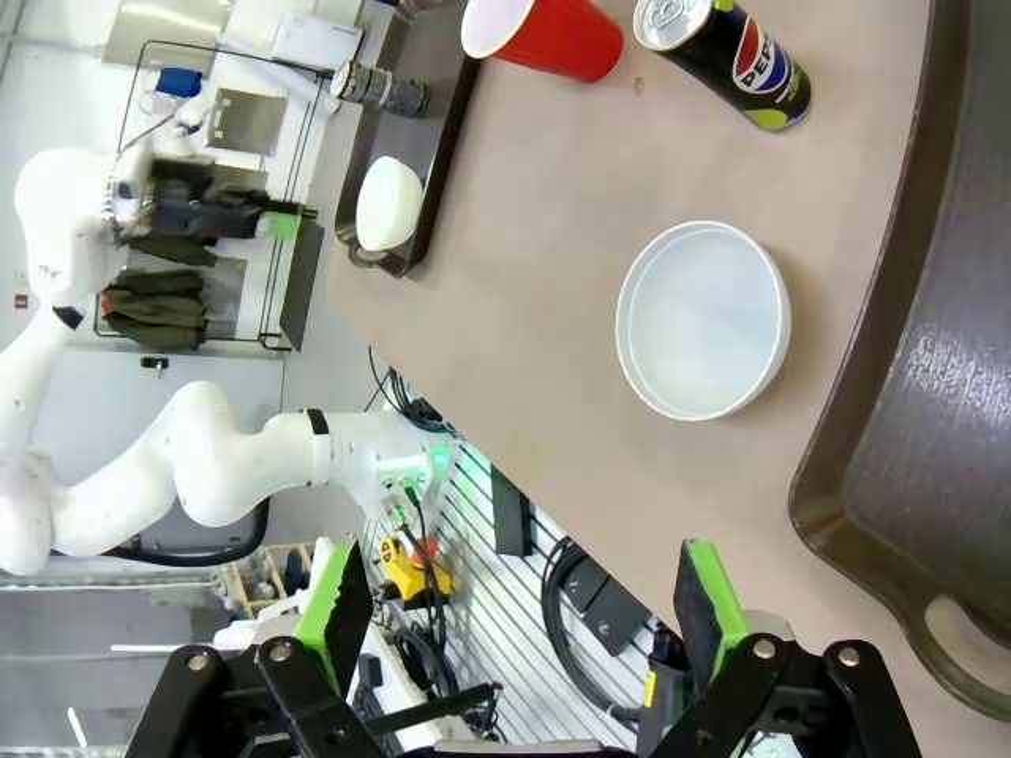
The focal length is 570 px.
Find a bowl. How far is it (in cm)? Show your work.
Pixel: (703, 303)
Edge pixels: (703, 221), (703, 419)
Apparent size = 419 − 221 = 198 px
Actual size ≈ 11.5 cm
Distance = focal length × actual size ÷ apparent size = 570 × 11.5 ÷ 198 = 33.1 cm
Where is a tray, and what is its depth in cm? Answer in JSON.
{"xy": [901, 493], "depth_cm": 24.8}
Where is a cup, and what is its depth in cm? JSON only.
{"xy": [566, 38], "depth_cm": 36.5}
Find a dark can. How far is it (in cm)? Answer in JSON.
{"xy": [373, 87], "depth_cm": 59.9}
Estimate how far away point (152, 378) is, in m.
3.54
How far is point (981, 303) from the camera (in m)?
0.21
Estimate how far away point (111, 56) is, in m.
2.54
